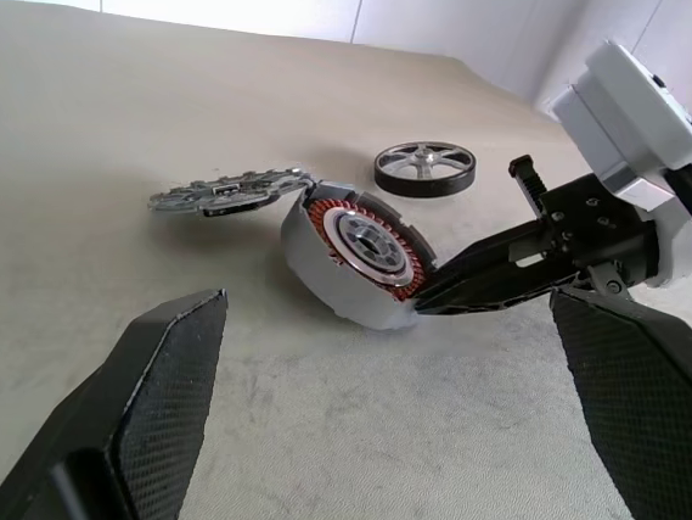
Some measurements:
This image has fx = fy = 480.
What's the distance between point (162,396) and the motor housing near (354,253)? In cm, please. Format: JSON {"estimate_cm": 18.6}
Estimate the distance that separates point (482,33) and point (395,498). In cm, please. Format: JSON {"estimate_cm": 88.0}
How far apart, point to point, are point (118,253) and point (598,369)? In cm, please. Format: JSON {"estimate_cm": 23.5}
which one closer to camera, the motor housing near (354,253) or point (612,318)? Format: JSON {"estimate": "point (612,318)"}
